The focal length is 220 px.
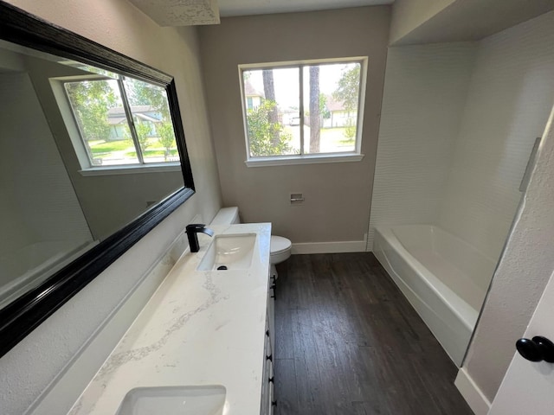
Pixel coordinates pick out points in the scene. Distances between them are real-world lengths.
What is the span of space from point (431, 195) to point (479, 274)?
88cm

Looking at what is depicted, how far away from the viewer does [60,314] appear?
63cm

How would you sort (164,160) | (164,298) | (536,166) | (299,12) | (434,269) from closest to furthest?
(536,166), (164,298), (164,160), (299,12), (434,269)

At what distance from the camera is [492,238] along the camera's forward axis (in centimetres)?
192

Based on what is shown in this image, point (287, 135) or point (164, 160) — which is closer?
point (164, 160)

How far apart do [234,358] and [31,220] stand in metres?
0.71

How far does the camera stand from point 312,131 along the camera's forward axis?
2363 millimetres

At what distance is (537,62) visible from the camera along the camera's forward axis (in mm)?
1500

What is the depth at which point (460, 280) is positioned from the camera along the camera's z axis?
7.02 feet

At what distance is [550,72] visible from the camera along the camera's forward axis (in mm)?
1438

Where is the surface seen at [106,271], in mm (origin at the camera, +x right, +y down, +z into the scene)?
(-626, 233, 802)

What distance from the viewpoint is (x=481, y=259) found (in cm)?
200

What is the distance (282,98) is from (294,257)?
71.6 inches

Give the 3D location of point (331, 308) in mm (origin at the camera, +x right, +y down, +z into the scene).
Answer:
(483, 900, 1954)

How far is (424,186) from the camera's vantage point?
2.42m

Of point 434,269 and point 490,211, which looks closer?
point 490,211

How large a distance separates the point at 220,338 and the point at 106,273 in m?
0.48

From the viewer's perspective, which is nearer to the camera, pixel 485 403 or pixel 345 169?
pixel 485 403

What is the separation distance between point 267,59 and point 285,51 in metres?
0.18

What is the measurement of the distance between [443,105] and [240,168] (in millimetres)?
2115

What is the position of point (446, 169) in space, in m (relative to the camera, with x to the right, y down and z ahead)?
(1.81, -0.40, 2.34)

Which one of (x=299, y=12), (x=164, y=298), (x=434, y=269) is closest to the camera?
(x=164, y=298)

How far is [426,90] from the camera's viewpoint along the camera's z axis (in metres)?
2.08
